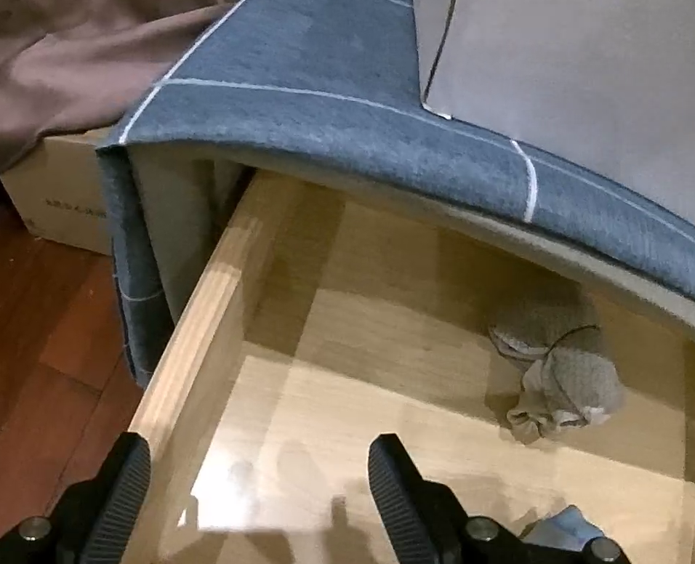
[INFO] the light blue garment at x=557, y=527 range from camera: 18.3 cm.
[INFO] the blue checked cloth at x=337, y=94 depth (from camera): 14.1 cm.
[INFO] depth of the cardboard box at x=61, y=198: 49.1 cm.
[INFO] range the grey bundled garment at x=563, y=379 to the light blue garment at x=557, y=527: 7.8 cm.
